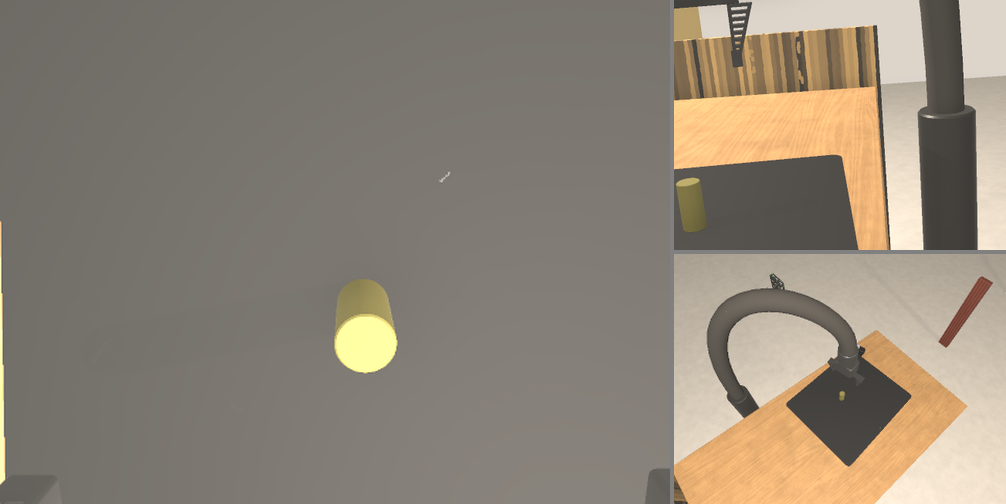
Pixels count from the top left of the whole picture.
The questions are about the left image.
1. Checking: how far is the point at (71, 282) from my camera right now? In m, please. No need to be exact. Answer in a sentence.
The range from the camera to the point at (71, 282) is 0.27 metres.
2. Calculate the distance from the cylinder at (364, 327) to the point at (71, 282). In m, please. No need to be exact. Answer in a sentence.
The actual distance between the cylinder at (364, 327) and the point at (71, 282) is close to 0.14 metres.
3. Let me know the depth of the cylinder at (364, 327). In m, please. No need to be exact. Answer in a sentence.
The distance from the camera to the cylinder at (364, 327) comes out to 0.22 metres.
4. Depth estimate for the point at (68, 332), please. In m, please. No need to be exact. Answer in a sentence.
The point at (68, 332) appears at a camera distance of 0.27 metres.
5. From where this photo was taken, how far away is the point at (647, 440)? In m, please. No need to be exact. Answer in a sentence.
The distance between the lens and the point at (647, 440) is 0.28 metres.
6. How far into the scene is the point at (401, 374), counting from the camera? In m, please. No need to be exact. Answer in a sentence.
Measured from the camera, the point at (401, 374) is 0.27 metres away.
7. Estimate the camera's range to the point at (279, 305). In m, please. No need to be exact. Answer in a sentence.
The point at (279, 305) is at a depth of 0.27 metres.
